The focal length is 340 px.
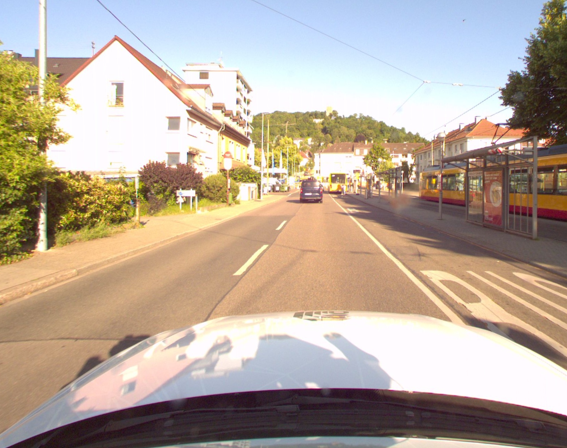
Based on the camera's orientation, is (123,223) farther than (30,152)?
Yes

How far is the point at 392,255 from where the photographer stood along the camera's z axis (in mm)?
7398

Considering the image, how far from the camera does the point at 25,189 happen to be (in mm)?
6834

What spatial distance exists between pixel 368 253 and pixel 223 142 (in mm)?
32178

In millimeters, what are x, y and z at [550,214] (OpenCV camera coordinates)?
(11835, -364, 13998)

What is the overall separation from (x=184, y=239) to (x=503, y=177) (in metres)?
9.90

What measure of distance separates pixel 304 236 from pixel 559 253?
629cm

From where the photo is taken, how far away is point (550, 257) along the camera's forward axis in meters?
6.46

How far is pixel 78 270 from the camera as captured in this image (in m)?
6.67

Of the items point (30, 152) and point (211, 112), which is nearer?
point (30, 152)

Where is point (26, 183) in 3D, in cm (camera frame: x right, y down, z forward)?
(-485, -81, 694)

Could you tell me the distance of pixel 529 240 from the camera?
8.35 metres

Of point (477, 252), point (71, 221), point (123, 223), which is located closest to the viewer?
point (477, 252)

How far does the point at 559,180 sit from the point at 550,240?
24.3ft

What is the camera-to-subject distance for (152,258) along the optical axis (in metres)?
8.00

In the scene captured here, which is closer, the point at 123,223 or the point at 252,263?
the point at 252,263

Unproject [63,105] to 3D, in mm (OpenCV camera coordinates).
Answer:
(-4821, -2620, 7774)

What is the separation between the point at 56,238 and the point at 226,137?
31.1 metres

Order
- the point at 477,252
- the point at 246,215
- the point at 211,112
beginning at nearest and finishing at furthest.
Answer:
the point at 477,252 → the point at 246,215 → the point at 211,112

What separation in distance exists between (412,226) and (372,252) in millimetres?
5754

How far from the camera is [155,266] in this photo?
23.3 feet

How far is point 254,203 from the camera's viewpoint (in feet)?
91.6

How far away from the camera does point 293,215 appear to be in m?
17.8
